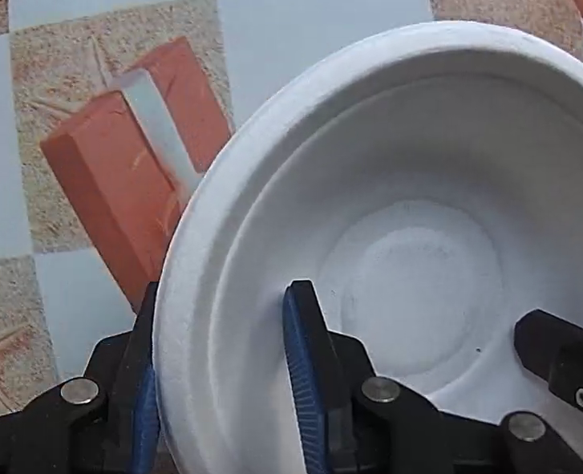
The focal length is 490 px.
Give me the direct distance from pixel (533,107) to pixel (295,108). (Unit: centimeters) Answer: 6.1
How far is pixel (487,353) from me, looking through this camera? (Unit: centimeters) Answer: 13.7
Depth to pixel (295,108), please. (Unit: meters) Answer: 0.094
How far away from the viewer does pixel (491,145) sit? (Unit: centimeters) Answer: 12.0
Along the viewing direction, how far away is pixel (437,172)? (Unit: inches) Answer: 5.0
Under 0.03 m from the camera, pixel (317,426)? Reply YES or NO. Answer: NO
